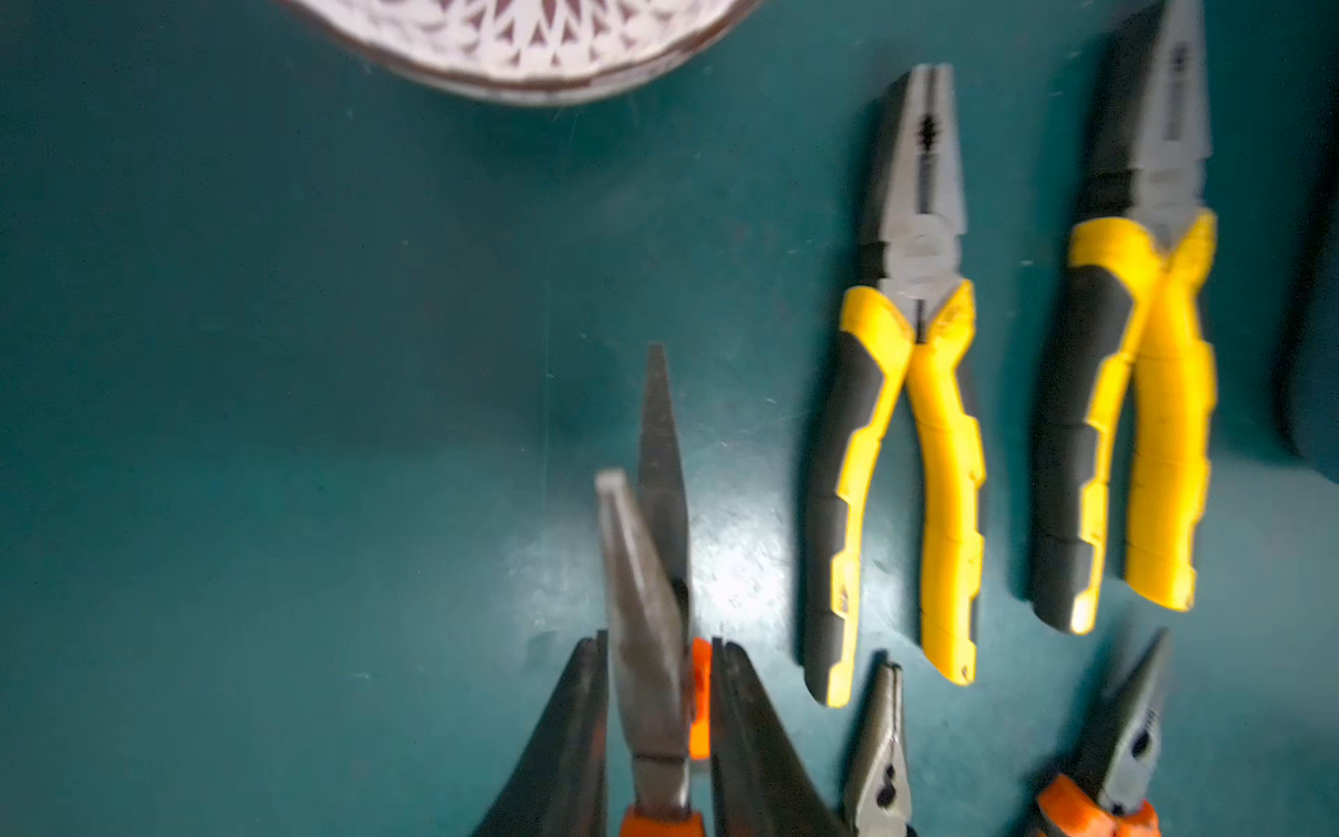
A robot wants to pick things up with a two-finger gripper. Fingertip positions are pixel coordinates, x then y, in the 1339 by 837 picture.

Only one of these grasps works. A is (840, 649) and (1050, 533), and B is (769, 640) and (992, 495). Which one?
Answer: B

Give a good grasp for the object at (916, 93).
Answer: [[774, 423], [988, 403]]

